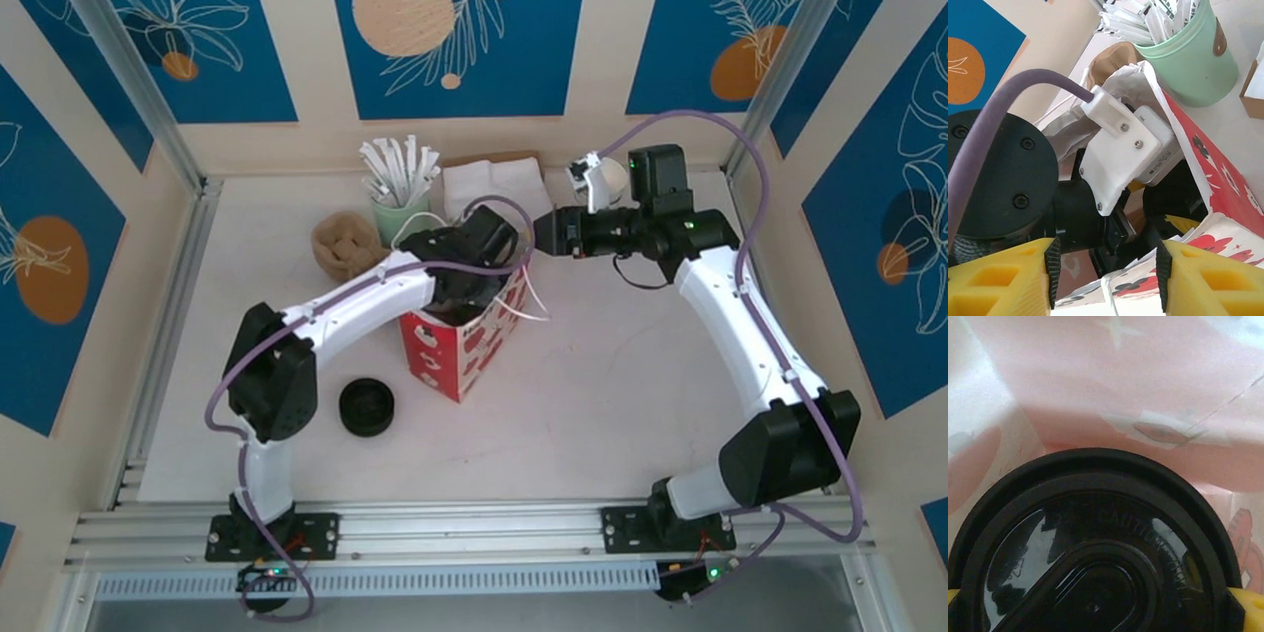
depth reading for the takeout coffee at x=1092, y=594 - 8 cm
point x=993, y=596 depth from viewpoint - 8 cm
point x=1186, y=586 z-depth - 9 cm
point x=1143, y=630 observed depth - 8 cm
camera range to point x=1063, y=498 - 9 cm
